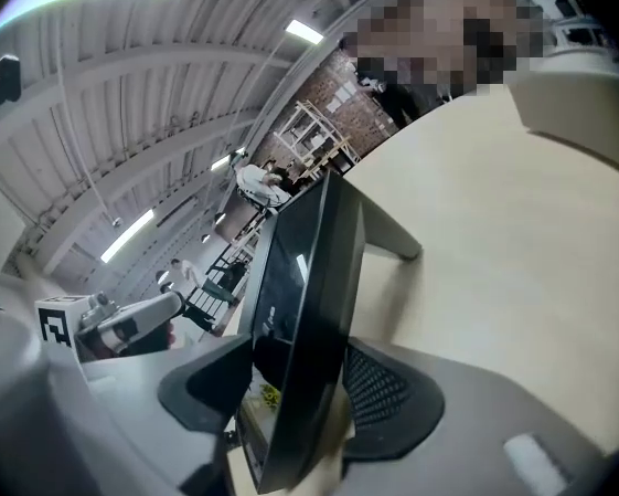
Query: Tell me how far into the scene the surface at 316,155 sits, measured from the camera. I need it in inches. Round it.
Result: about 104 in
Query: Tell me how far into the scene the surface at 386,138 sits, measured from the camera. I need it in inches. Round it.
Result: about 132 in
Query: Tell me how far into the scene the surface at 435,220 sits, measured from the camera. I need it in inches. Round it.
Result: about 6 in
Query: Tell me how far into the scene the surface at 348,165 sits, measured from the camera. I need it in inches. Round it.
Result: about 152 in
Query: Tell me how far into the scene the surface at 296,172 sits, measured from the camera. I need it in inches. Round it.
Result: about 188 in
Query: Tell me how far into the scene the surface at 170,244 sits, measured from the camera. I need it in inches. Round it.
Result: about 179 in
